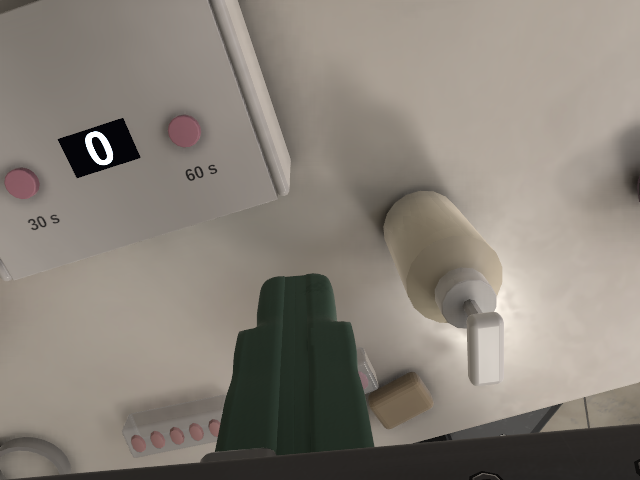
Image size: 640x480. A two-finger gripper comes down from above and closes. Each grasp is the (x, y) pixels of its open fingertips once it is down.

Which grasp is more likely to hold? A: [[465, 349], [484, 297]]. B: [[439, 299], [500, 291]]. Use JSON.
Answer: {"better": "B", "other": "too_narrow"}

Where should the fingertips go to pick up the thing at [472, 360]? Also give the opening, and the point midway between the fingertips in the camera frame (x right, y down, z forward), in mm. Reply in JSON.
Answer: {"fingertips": [[434, 328], [506, 318]], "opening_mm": 41, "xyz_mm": [84, 47, 306]}

